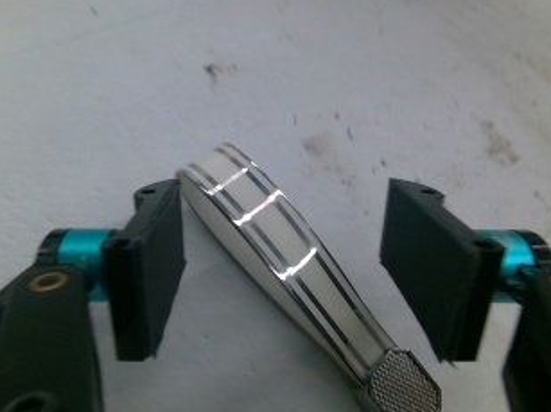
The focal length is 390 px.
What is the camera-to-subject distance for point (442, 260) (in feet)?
0.256

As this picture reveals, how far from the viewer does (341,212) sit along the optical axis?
0.131m

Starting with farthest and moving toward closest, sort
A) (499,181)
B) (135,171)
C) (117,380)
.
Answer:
(499,181)
(135,171)
(117,380)

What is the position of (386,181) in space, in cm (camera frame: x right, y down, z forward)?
(3.9, -0.9, 14.0)

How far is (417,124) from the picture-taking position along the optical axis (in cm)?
15.7

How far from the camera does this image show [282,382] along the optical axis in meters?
0.101

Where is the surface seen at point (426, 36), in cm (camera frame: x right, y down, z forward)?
(7.1, -8.0, 18.8)

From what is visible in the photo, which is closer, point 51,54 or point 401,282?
point 401,282

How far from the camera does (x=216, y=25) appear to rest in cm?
16.6

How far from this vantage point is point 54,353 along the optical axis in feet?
0.159

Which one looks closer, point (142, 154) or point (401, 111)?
point (142, 154)

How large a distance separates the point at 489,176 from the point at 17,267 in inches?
6.32

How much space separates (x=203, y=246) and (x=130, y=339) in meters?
0.049

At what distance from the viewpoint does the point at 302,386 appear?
0.102 m

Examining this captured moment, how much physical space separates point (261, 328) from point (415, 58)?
140mm

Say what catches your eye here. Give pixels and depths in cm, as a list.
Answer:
- key fob (277,249): 9.9 cm

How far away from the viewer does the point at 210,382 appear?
0.098 m

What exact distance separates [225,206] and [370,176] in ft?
0.202
